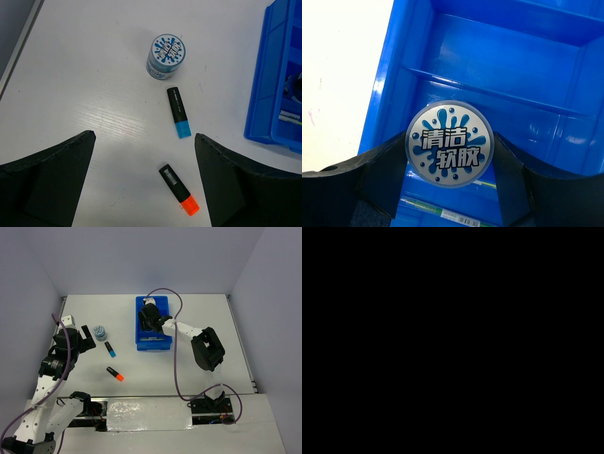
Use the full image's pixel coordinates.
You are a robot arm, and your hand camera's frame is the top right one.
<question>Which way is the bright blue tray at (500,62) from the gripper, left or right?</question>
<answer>right</answer>
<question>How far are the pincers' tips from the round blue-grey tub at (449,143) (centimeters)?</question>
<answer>1.9cm</answer>
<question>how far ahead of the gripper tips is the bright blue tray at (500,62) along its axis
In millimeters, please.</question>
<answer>107mm</answer>
